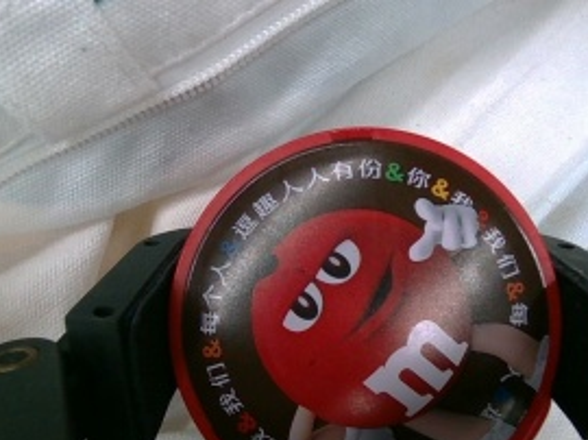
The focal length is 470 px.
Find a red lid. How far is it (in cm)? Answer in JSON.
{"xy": [366, 310], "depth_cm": 7.0}
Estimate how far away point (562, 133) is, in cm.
15.0
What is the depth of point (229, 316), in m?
0.071
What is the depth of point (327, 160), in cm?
7.0
